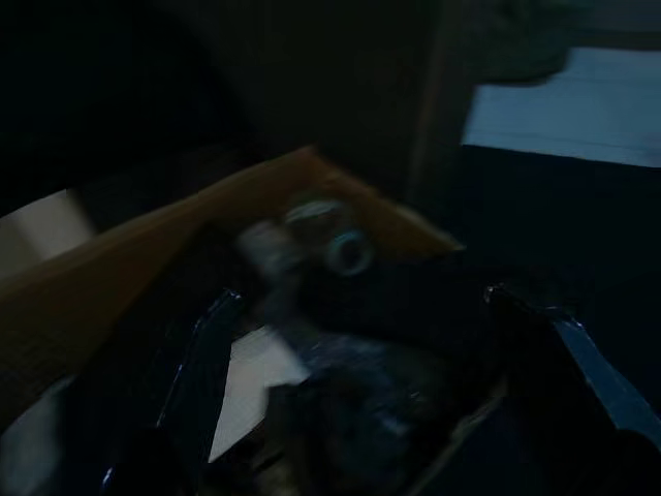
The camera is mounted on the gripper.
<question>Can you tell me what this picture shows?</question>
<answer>It is a dark, blurry view of a gripper's fingers over an open brown cardboard box with assorted items inside, including something pale and flat and some rounded objects near the far corner.</answer>
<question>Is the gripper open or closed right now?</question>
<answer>The gripper is open, with a wide gap between its two dark fingers.</answer>
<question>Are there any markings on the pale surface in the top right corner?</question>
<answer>Yes, faint thin lines run across it.</answer>
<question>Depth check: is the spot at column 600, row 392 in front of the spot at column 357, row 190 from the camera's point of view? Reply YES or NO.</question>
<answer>YES</answer>
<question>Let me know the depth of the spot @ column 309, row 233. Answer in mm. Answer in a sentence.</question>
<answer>The spot @ column 309, row 233 sits about 400 millimeters away.</answer>
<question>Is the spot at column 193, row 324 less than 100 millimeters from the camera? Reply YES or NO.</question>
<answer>YES</answer>
